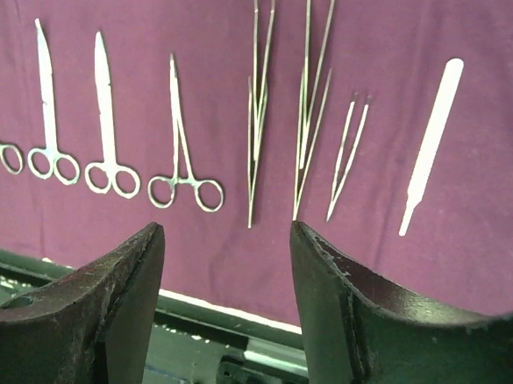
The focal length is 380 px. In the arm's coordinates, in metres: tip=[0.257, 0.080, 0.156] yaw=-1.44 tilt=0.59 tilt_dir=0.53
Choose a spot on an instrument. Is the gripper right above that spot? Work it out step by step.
Instrument: at (175, 180)
Spot straight below the gripper: (279, 144)
Error right in the picture ≈ -0.084 m
Error up in the picture ≈ -0.036 m
Picture right, in the arm's axes = (cos(yaw), sin(yaw)) = (cos(-1.44), sin(-1.44)) = (0.130, -0.991)
Picture up, in the arm's axes = (-sin(yaw), cos(yaw)) = (0.991, 0.130)
Move = error right × picture right + error up × picture up = -0.084 × (0.130, -0.991) + (-0.036) × (0.991, 0.130) = (-0.047, 0.079) m
Goal = tip + move = (0.257, 0.080) + (-0.047, 0.079) = (0.210, 0.159) m
Distance to move = √((-0.047)² + 0.079²) = 0.092 m
Lined up (within 0.02 m)? 0.092 ≥ 0.02, so no
